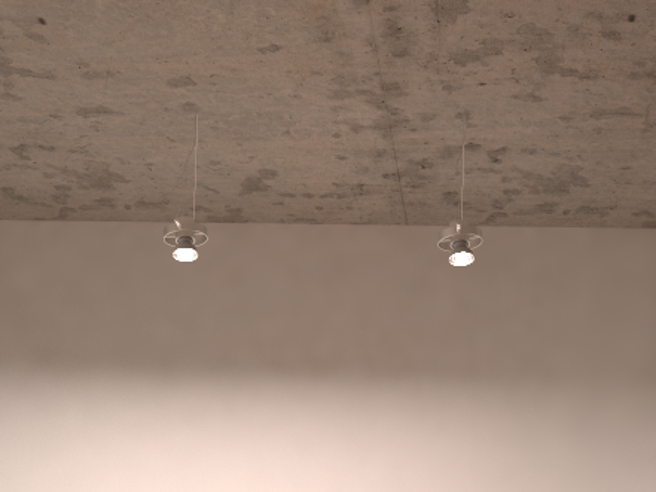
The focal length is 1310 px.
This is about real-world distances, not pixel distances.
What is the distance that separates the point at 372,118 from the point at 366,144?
180 millimetres

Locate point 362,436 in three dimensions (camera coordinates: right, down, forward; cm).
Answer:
(12, 66, 457)

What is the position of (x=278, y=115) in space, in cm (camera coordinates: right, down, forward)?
(-15, -39, 413)

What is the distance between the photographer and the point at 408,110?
159 inches

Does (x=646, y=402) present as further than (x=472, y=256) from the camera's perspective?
Yes

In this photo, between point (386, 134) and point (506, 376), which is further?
point (506, 376)

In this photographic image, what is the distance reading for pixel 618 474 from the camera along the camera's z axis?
4398 millimetres

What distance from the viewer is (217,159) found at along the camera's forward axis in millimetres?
4450

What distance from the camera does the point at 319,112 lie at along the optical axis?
13.4ft

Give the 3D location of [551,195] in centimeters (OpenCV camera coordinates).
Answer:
(76, -17, 452)

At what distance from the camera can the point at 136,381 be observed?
15.6ft

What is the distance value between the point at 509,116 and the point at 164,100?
104 centimetres

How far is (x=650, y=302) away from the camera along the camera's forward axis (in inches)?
182

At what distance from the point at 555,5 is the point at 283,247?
5.60ft

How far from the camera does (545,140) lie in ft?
13.6

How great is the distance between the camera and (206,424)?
4.66m

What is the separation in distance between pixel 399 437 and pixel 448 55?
144 centimetres

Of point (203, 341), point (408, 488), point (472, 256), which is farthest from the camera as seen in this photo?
point (203, 341)

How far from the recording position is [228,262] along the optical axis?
16.0 feet

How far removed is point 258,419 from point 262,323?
362 mm

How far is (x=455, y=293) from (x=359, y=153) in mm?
699

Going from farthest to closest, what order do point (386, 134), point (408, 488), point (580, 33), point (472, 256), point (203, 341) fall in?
point (203, 341) → point (408, 488) → point (386, 134) → point (472, 256) → point (580, 33)

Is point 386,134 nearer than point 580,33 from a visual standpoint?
No
